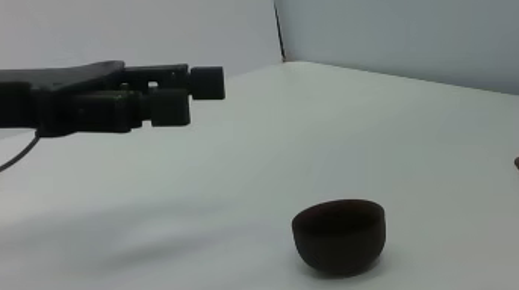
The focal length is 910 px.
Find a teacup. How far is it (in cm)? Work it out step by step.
Location: (341, 234)
Edges: (294, 238), (385, 238)
Span in the image = 385 − 294 = 91 px
Actual span ≈ 4.9 cm
Depth = focal length × actual span ÷ span in the image = 910 × 4.9 ÷ 91 = 49.0 cm
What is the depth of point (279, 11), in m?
1.050
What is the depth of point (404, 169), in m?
0.643
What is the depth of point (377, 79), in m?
0.926
